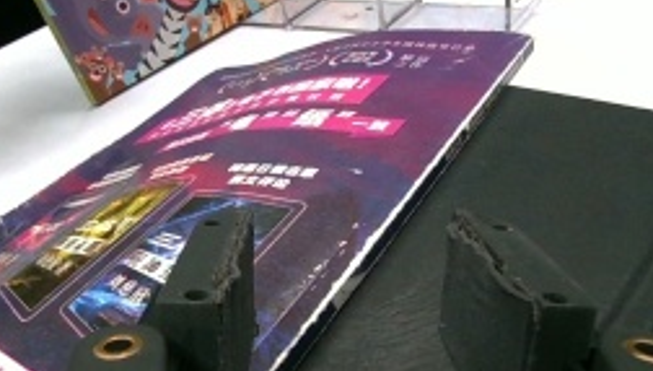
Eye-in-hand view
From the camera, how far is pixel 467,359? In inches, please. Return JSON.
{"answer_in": 3.6}

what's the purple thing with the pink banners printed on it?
a book or magazine

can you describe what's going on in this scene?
a gripper's two black jaws are open over a table, with a glossy purple printed book or magazine lying partly on a dark surface. behind it there's a colourful illustrated item standing on the white tabletop, along with something clear and see-through at the top.

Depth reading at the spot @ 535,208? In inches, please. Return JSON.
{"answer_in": 6.2}

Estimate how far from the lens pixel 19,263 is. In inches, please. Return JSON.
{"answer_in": 7.3}

